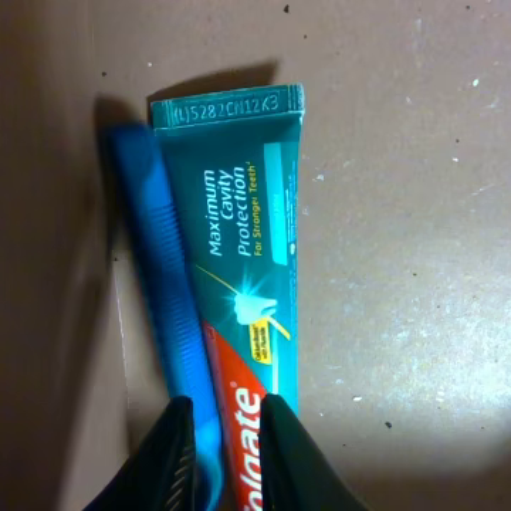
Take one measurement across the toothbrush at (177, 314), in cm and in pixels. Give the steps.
Actual size: about 1.2 cm
Opposite edges: (152, 321), (196, 310)
Apparent size = sqrt((196 - 152)^2 + (321 - 310)^2) = 45 px
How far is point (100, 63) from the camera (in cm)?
10.7
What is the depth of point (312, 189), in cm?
11.8
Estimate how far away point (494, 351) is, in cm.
13.4
